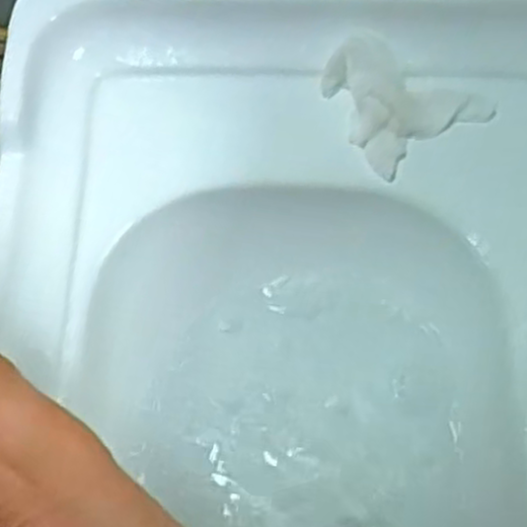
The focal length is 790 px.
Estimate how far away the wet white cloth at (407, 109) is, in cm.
57.7
